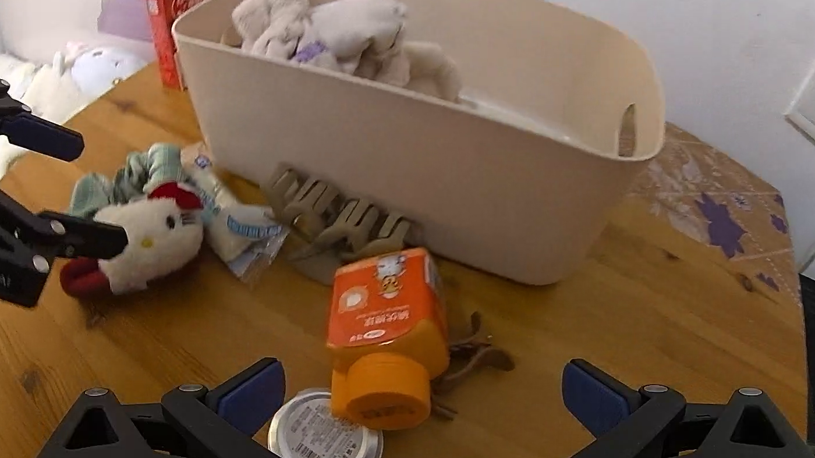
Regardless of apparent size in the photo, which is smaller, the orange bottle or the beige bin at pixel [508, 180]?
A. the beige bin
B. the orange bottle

B

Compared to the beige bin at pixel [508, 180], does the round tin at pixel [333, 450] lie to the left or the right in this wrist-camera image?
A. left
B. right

A

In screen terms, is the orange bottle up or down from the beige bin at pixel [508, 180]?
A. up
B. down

B

